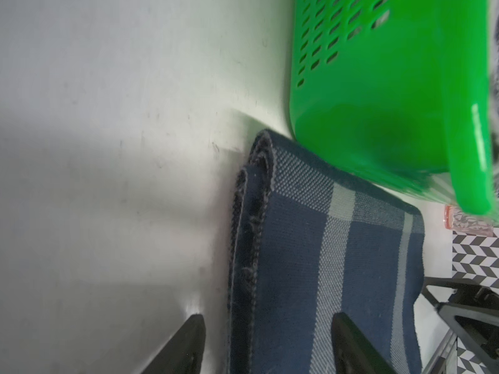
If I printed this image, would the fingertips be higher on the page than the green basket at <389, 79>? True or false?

False.

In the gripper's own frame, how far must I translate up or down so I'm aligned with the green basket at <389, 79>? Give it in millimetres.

For the arm to point straight at the green basket at <389, 79>, its up/down shift in the tool frame is 88 mm up.

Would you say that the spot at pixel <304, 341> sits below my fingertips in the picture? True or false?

True.

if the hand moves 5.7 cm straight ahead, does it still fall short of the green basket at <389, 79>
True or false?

False

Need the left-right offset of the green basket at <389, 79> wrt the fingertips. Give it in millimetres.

For the green basket at <389, 79>: 59 mm to the right.

